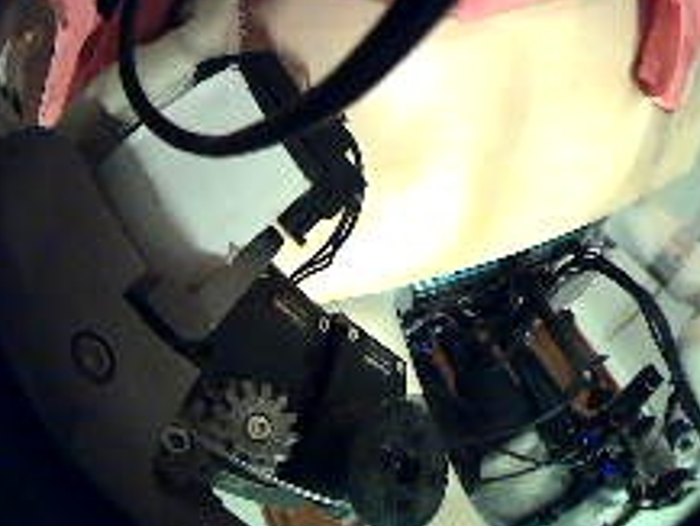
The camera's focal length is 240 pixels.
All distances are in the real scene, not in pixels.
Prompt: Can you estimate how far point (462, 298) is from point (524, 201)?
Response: 22.9 cm.

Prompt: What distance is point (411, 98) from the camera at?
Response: 8.7 cm.

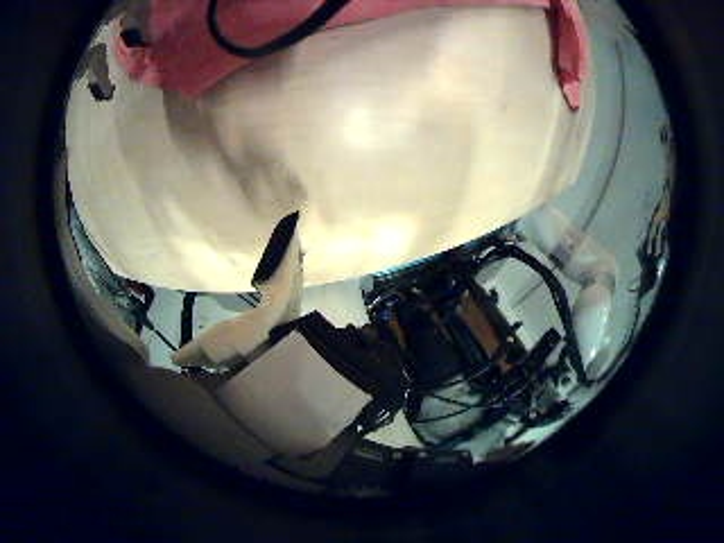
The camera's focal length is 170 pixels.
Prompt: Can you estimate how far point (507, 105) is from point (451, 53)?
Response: 7.1 cm.

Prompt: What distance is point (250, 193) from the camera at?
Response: 8.3 cm.

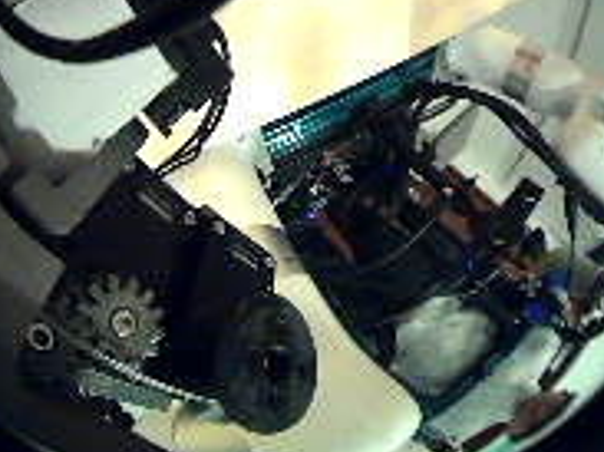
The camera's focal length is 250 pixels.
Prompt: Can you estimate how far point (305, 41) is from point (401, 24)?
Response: 11.9 cm.

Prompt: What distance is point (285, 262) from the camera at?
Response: 20.4 cm.

